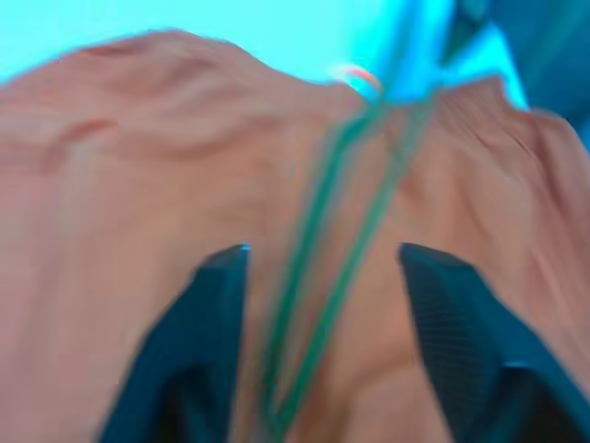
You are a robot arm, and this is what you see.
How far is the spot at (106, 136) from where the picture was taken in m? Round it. approx. 0.20 m
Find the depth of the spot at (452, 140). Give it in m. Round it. approx. 0.21 m
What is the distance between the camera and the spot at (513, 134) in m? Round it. approx. 0.22 m
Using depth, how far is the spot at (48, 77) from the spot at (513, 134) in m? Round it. approx. 0.29 m
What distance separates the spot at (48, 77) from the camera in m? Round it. approx. 0.22 m
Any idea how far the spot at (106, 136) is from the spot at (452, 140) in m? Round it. approx. 0.20 m
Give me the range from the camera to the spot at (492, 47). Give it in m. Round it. approx. 0.31 m
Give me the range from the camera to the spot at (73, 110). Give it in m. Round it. approx. 0.21 m
